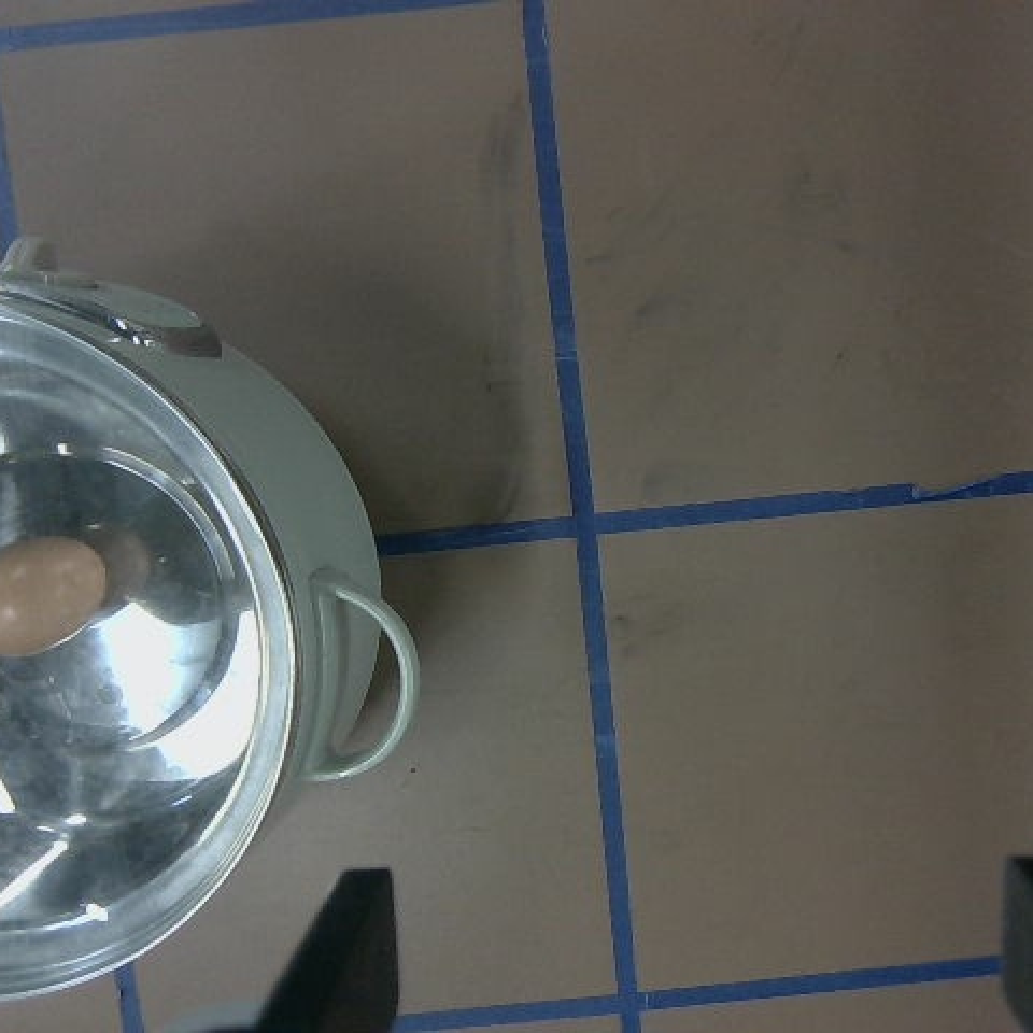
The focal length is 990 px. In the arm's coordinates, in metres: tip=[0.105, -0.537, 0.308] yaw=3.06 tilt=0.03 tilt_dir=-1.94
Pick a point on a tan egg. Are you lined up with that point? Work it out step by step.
Tan egg: pixel (35, 592)
Spot straight below the gripper: (639, 601)
Offset right in the picture ~ -0.227 m
Offset up in the picture ~ 0.020 m
Picture right, in the arm's axes = (cos(yaw), sin(yaw)) = (cos(3.06), sin(3.06)) = (-0.997, 0.082)
Picture up, in the arm's axes = (-sin(yaw), cos(yaw)) = (-0.082, -0.997)
Move = offset right * picture right + offset up * picture up = -0.227 * (-0.997, 0.082) + 0.020 * (-0.082, -0.997) = (0.225, -0.039) m
Target = tip + move = (0.105, -0.537) + (0.225, -0.039) = (0.330, -0.576) m
Length of the move = sqrt(0.225**2 + (-0.039)**2) = 0.228 m
Lined up (within 0.02 m)? 0.228 >= 0.02, so no
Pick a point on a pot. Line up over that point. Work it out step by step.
Pot: pixel (160, 618)
Spot straight below the gripper: (639, 601)
Offset right in the picture ~ -0.194 m
Offset up in the picture ~ 0.004 m
Picture right, in the arm's axes = (cos(yaw), sin(yaw)) = (cos(3.06), sin(3.06)) = (-0.997, 0.082)
Picture up, in the arm's axes = (-sin(yaw), cos(yaw)) = (-0.082, -0.997)
Move = offset right * picture right + offset up * picture up = -0.194 * (-0.997, 0.082) + 0.004 * (-0.082, -0.997) = (0.193, -0.020) m
Target = tip + move = (0.105, -0.537) + (0.193, -0.020) = (0.298, -0.557) m
Length of the move = sqrt(0.193**2 + (-0.020)**2) = 0.194 m
Lined up already (within 0.02 m)? 0.194 >= 0.02, so no
